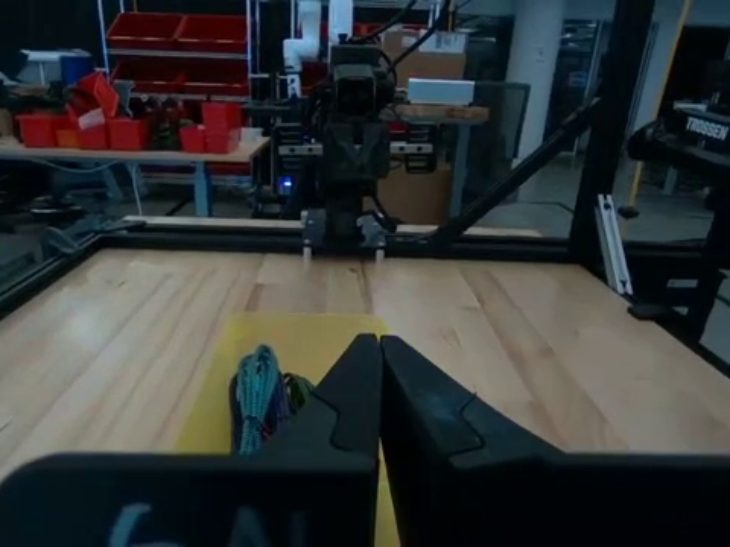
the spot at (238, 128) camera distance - 232.8cm
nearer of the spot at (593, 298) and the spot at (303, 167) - The spot at (303, 167)
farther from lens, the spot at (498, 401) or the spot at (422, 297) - The spot at (422, 297)
